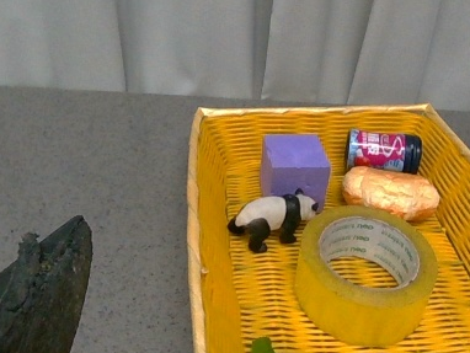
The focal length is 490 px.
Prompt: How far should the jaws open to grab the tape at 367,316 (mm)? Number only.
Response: 104

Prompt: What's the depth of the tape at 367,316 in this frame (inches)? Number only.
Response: 14.5

